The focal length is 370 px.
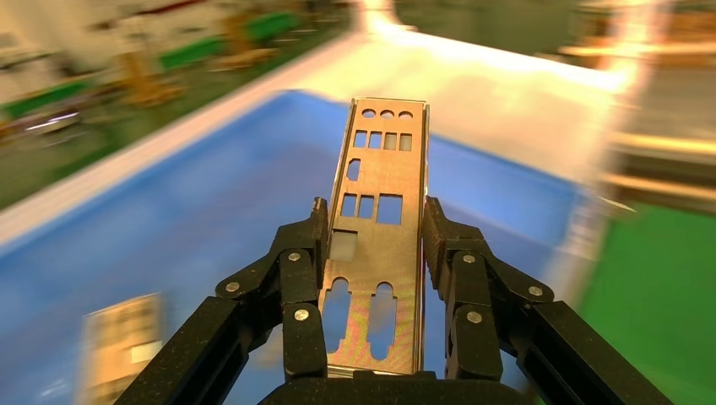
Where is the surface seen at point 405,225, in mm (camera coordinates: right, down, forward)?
(22, 9, 171)

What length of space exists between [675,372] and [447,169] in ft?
1.363

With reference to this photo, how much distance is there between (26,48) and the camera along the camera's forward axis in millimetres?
2455

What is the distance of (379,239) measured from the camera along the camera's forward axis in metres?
0.168

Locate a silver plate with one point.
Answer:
[380,212]

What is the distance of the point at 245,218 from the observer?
424mm

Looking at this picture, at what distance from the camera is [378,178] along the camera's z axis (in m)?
0.188

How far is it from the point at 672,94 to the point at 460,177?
102.0cm

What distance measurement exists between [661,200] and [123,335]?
909mm

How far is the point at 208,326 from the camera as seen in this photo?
3.69 inches

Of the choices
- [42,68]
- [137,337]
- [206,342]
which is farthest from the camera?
[42,68]

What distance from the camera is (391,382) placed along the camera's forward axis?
72 mm

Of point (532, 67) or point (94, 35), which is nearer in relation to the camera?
point (532, 67)

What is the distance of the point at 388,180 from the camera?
186 mm

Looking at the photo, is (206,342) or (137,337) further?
(137,337)

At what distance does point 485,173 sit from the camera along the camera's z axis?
412 millimetres

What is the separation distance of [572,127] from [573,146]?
0.044 m

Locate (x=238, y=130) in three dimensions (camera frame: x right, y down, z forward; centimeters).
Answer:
(-16.8, -10.7, 51.2)
